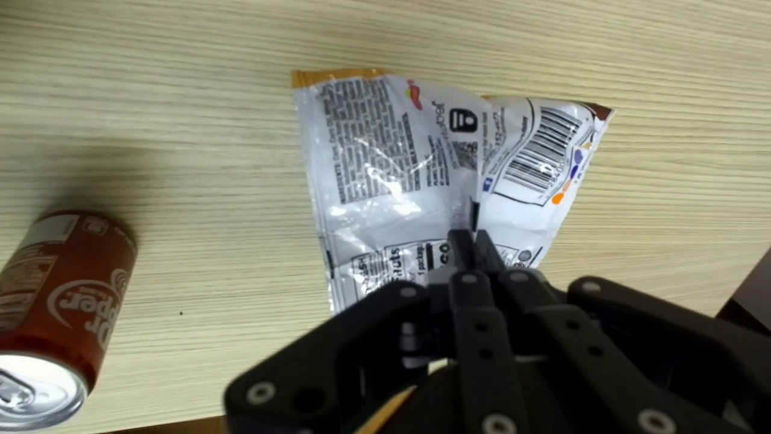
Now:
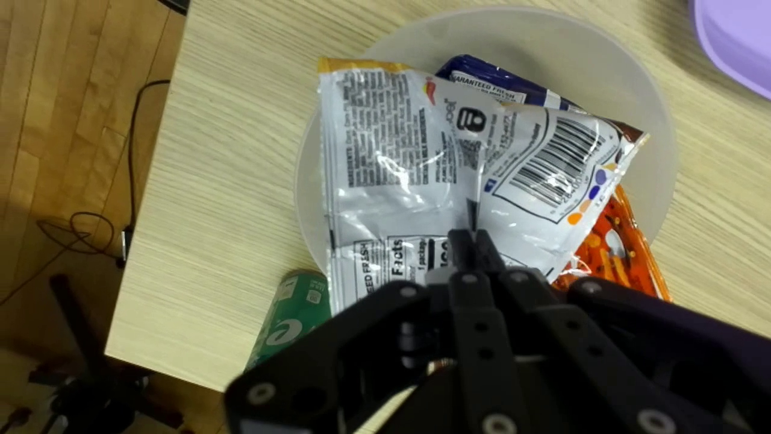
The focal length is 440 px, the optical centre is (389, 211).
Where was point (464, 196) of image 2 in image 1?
moved
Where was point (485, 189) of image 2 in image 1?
moved
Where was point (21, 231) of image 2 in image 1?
out of view
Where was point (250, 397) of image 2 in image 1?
on the gripper
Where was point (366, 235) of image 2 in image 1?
moved
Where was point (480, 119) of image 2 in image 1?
moved
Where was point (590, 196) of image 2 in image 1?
moved
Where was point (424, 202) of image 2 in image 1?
moved
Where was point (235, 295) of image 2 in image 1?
out of view
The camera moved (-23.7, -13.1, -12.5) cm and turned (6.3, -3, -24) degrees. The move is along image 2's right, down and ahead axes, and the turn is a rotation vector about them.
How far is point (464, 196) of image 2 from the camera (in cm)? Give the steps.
Match in image 1: it moved, so can't triangulate
Estimated depth ≈ 16.5 cm
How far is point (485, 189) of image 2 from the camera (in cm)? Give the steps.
Match in image 1: it moved, so can't triangulate
Estimated depth ≈ 16.4 cm
